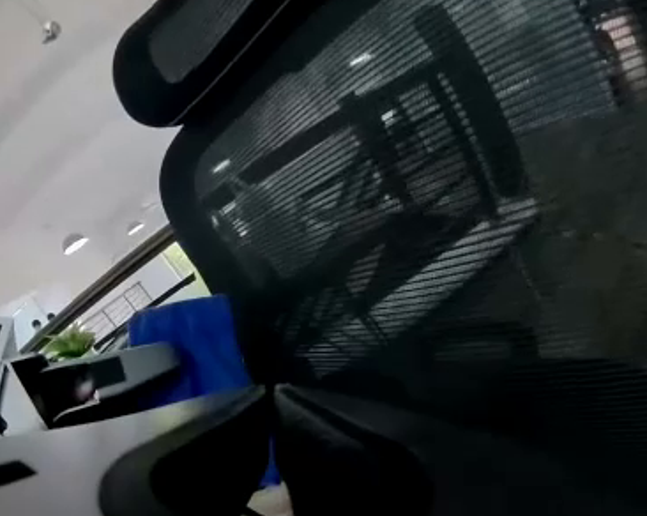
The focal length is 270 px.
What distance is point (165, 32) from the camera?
0.590 ft

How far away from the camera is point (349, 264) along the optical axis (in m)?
0.210

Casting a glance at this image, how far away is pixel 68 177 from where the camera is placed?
3320mm

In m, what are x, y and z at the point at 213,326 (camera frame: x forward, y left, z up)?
(0.210, 0.092, -0.059)

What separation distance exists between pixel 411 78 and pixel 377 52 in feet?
0.088

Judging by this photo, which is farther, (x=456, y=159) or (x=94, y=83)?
(x=94, y=83)

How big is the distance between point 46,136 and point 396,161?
4800mm

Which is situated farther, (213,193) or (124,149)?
(124,149)

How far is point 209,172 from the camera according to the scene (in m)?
0.245

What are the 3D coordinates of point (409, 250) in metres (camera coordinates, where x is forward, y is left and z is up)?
(0.184, -0.059, 0.005)

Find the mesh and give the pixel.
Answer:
[497, 159]

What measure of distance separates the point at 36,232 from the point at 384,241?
6637 millimetres

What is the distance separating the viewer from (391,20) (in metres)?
0.130

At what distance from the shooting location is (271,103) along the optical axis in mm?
190

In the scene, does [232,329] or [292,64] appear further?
[232,329]

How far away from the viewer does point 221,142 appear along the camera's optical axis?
0.737ft

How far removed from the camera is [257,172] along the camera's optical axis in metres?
0.220

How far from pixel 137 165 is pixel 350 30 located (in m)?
6.061
